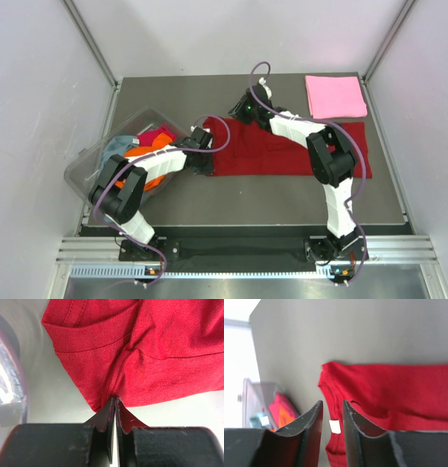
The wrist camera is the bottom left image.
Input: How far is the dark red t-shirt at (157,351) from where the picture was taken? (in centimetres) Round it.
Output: 13 cm
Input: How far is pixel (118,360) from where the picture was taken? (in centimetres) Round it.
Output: 13 cm
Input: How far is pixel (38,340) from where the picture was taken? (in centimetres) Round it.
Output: 11 cm
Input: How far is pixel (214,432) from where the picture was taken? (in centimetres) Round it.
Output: 23 cm
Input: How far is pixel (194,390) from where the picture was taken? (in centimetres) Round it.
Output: 16 cm
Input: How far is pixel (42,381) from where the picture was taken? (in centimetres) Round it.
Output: 13 cm
